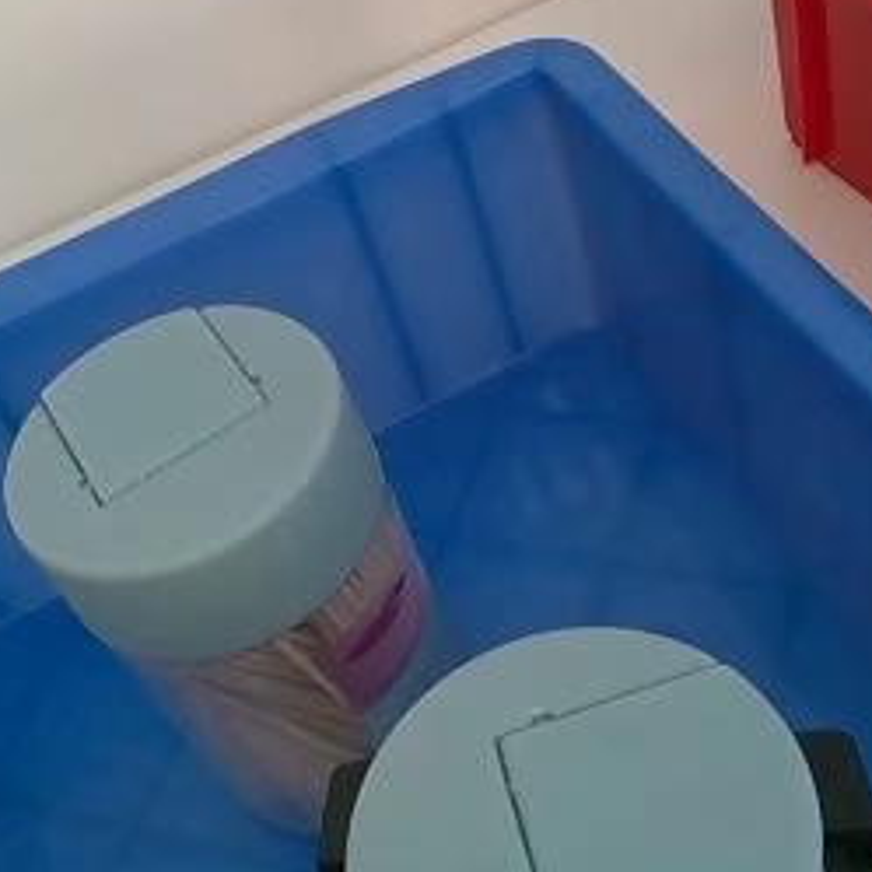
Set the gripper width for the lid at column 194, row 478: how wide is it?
I'd put it at 4 centimetres.
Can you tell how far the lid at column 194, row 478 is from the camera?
The depth is 18 centimetres.
